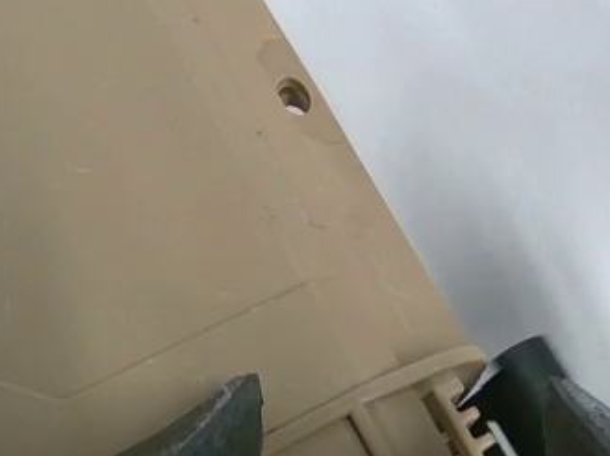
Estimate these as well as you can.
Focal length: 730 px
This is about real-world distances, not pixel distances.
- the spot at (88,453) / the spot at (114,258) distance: 0.044 m
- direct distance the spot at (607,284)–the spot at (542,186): 0.067 m
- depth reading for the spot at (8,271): 0.169 m
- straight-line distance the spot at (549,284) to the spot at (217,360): 0.266 m
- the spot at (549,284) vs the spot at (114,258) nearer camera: The spot at (114,258)
